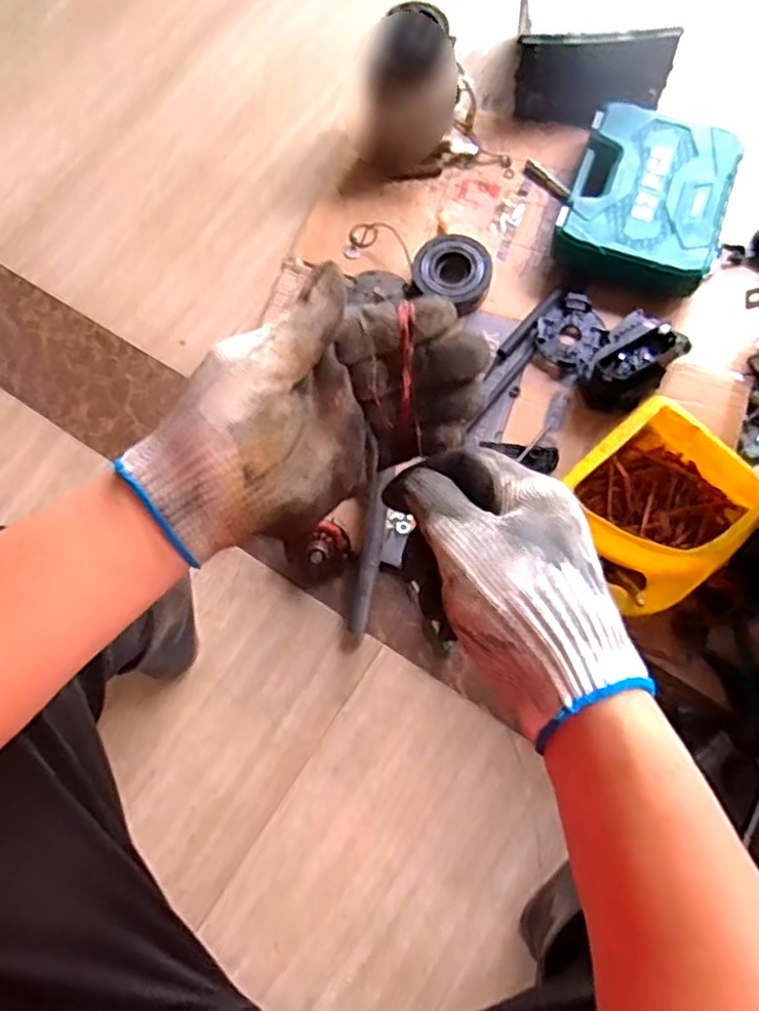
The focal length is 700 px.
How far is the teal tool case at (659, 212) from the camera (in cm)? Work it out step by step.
Edge pixels: (669, 116), (621, 286)
True span ≈ 23.8 cm
Apparent span = √((669 - 621)² + (286 - 116)²) = 177 px
Depth = focal length × true span / apparent span = 700 × 23.8 / 177 = 94.1 cm
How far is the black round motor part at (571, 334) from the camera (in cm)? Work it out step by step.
Edge pixels: (587, 297), (539, 357)
True span ≈ 10.0 cm
Apparent span = √((587 - 539)² + (357 - 297)²) = 77 px
Depth = focal length × true span / apparent span = 700 × 10.0 / 77 = 90.9 cm
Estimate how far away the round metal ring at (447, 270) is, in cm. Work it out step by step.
Edge pixels: (417, 252), (489, 288)
True span ≈ 11.0 cm
Apparent span = √((489 - 417)² + (288 - 252)²) = 80 px
Depth = focal length × true span / apparent span = 700 × 11.0 / 80 = 96.2 cm
